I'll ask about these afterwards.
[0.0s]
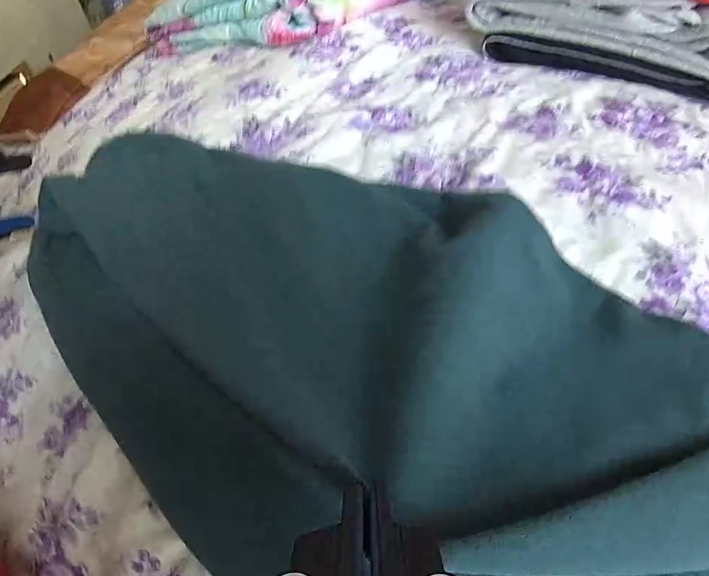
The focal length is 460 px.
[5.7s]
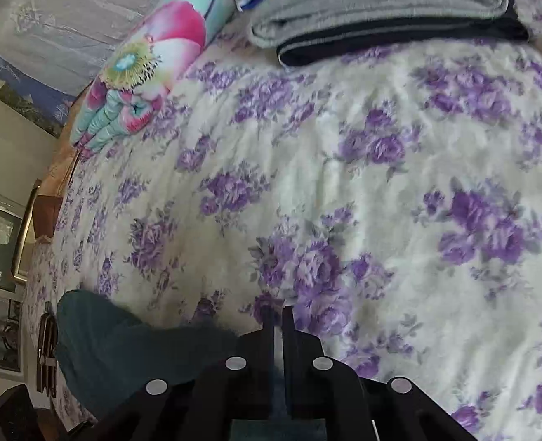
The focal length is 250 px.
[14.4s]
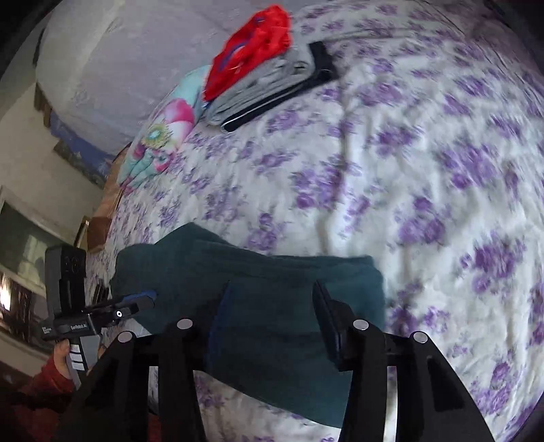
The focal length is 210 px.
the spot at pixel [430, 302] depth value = 10.3 cm.
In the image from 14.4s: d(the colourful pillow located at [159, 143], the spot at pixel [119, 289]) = 36.6 cm.
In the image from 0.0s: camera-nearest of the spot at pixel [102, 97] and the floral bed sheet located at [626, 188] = The floral bed sheet located at [626, 188].
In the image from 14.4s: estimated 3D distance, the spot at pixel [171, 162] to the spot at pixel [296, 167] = 39.1 cm.
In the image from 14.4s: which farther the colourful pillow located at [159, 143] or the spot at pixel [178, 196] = The colourful pillow located at [159, 143].
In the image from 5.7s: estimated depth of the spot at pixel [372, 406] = 5.8 cm.
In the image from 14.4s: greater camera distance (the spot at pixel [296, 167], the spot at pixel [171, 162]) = The spot at pixel [171, 162].
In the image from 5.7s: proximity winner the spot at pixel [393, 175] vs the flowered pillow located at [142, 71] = The spot at pixel [393, 175].
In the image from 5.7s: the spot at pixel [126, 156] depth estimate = 31.2 cm.
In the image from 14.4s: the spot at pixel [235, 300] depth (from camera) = 18.4 cm.
